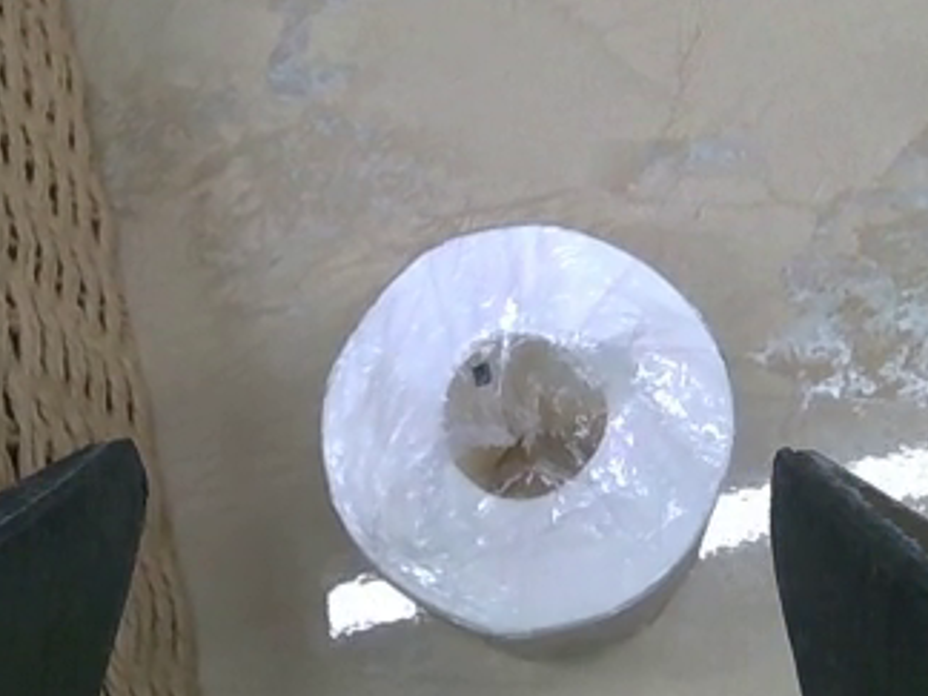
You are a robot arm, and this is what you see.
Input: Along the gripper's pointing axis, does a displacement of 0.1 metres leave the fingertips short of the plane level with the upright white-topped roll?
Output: No
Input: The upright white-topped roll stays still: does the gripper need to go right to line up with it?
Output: Yes
